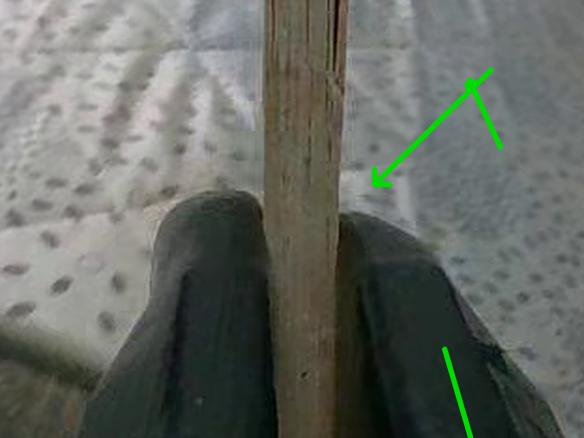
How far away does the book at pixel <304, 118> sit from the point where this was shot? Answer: Estimated at 0.087 m.
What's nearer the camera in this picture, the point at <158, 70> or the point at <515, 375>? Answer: The point at <515, 375>, it seems.
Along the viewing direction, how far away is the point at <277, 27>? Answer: The depth is 0.088 m.
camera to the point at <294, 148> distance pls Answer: About 0.086 m from the camera.
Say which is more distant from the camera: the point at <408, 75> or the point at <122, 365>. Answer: My answer is the point at <408, 75>.
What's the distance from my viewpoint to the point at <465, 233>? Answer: Looks like 0.388 m.
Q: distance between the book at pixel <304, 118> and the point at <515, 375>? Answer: It's about 0.035 m.
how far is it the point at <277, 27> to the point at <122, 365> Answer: The distance is about 0.043 m.
